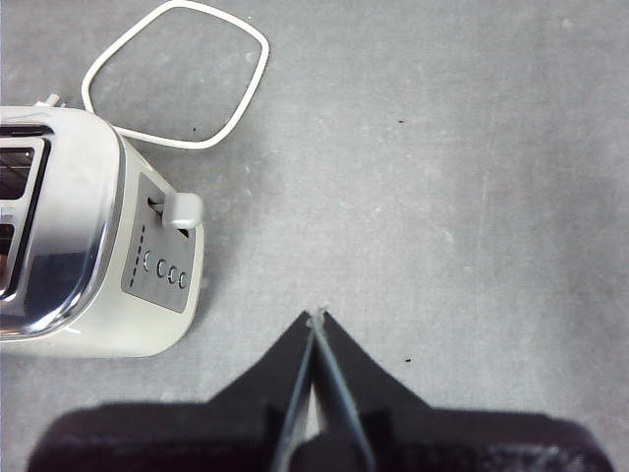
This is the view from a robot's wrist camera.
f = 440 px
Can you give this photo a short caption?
Toaster on a grey surface
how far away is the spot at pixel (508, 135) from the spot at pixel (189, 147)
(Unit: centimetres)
33.2
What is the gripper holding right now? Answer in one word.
Nothing
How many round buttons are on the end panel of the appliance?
Four buttons
